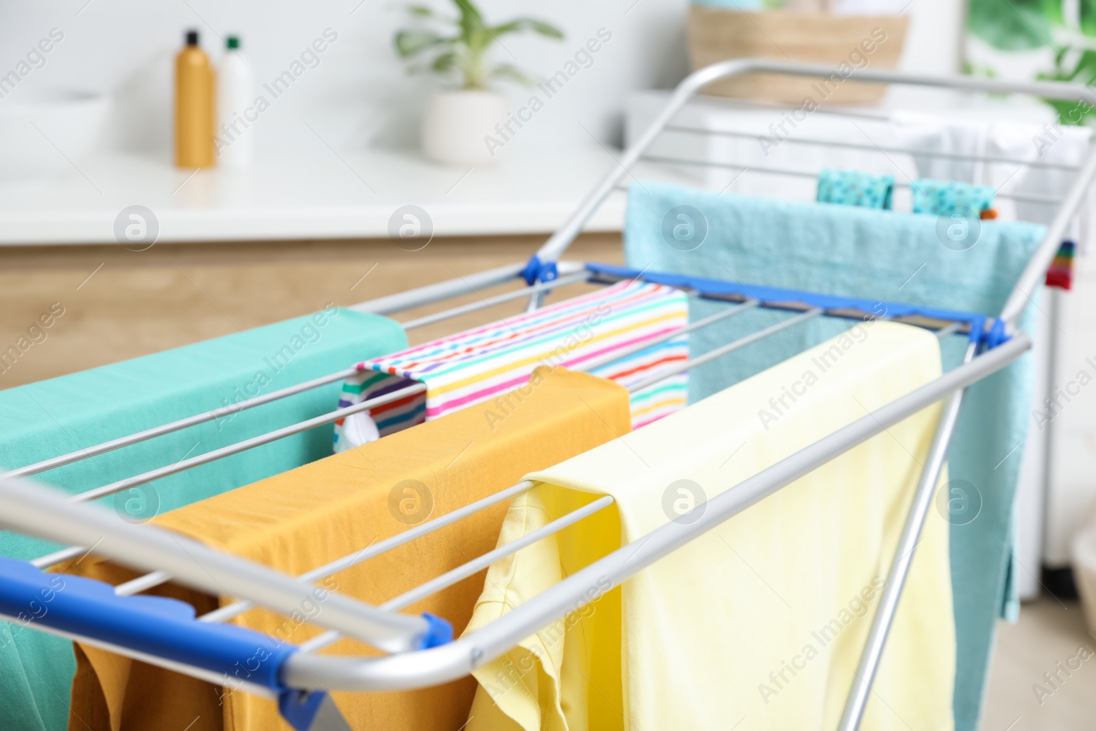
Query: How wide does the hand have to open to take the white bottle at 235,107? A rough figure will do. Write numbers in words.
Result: Six centimetres
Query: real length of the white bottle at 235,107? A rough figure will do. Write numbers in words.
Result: Twenty centimetres
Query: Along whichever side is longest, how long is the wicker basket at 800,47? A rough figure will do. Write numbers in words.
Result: Thirty-one centimetres
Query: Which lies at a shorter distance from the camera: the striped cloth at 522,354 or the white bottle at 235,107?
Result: The striped cloth
